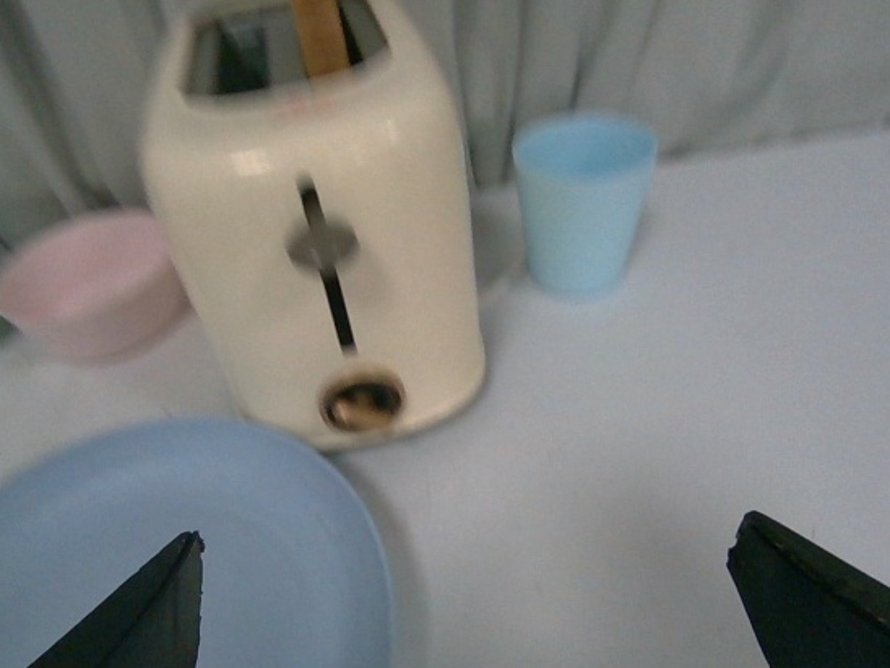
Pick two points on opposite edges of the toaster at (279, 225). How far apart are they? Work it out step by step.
Real span ≈ 12.3 cm
Opposite edges: (171, 237), (468, 206)
Span in the image = √((468 − 171)² + (237 − 206)²) = 299 px
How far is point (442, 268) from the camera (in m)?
0.273
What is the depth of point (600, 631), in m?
0.280
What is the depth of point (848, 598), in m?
0.077
